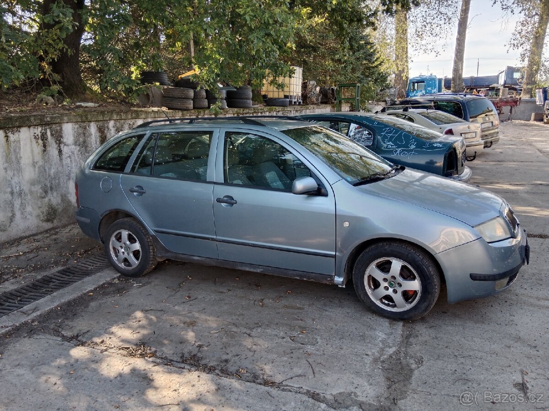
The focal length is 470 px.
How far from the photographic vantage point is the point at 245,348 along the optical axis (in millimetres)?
3580

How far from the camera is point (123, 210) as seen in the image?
492cm

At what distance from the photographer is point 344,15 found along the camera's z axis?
11.2 meters

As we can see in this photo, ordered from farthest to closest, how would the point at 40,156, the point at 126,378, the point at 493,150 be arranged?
the point at 493,150 → the point at 40,156 → the point at 126,378

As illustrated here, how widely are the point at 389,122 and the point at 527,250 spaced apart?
394cm

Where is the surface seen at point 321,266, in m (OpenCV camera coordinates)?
(0.40, 0.53, 4.04)

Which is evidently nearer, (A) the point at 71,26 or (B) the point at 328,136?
(B) the point at 328,136

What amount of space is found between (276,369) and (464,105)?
1128 cm

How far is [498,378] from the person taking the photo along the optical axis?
10.2ft

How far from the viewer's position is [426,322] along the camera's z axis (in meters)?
3.92

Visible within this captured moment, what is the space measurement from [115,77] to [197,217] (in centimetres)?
514

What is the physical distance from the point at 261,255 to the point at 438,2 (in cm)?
2685

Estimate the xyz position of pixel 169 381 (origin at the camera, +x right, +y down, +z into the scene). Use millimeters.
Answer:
(-710, 1189, 3193)

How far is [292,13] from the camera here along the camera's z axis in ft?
27.0

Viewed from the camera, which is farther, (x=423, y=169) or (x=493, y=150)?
(x=493, y=150)

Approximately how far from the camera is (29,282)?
494 cm

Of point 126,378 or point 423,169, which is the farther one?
point 423,169

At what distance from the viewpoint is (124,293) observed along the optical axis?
15.3 ft

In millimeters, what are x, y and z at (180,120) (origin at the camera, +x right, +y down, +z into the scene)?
(-1057, -955, 5285)

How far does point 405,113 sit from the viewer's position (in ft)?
34.6

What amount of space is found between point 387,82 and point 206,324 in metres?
24.1

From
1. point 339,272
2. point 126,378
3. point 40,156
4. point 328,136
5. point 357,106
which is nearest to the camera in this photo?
point 126,378

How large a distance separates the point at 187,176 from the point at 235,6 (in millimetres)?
3863
